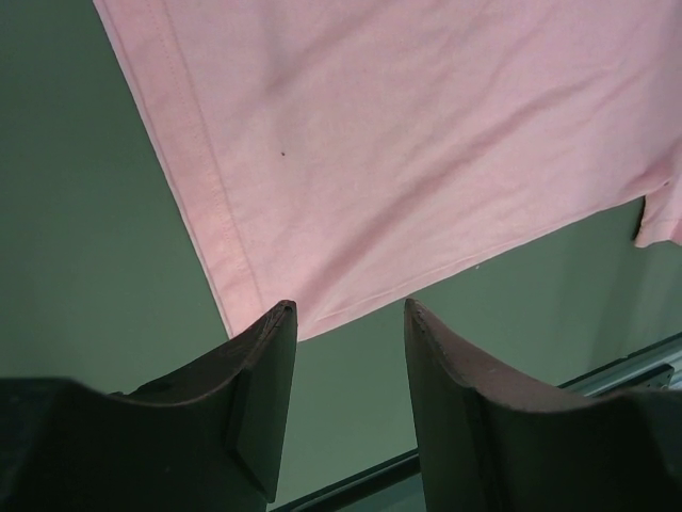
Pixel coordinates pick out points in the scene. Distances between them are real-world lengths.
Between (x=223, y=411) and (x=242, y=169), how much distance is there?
0.175 m

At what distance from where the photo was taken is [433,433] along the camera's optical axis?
98 millimetres

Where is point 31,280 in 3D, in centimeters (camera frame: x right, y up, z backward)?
(-15.8, -1.2, -20.6)

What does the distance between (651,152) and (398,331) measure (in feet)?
0.881

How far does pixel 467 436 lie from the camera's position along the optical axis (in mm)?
68

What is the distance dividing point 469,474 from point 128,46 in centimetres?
20.5

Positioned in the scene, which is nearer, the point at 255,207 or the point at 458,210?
the point at 255,207

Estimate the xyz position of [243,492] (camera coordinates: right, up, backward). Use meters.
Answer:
(-0.020, -0.046, -0.080)

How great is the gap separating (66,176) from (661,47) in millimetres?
399

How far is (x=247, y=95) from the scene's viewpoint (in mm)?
208

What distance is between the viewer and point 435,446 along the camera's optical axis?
9.5 centimetres

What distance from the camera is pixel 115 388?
0.824 ft

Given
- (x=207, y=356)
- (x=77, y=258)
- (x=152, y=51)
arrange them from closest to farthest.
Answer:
(x=207, y=356) → (x=152, y=51) → (x=77, y=258)

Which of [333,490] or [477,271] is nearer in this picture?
[477,271]

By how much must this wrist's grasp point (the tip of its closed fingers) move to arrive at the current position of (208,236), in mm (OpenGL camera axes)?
(-78, 30, -82)

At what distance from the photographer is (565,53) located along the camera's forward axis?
0.274 meters

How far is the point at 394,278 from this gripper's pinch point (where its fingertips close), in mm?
154

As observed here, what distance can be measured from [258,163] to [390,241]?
0.344 ft

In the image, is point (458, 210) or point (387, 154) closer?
point (387, 154)

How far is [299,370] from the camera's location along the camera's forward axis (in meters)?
0.304

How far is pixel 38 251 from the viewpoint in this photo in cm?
20.2

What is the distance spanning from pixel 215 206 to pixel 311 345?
0.409 ft

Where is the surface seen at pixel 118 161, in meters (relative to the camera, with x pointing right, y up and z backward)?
(-0.110, 0.046, -0.199)

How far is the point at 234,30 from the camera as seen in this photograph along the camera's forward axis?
0.634 ft

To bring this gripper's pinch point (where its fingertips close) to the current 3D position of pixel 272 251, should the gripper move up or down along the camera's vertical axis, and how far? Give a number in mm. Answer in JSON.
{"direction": "up", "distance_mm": 22}

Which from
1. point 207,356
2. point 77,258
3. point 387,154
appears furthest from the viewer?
point 387,154

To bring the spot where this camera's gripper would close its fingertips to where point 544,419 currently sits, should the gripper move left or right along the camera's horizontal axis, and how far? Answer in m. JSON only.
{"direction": "right", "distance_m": 0.020}
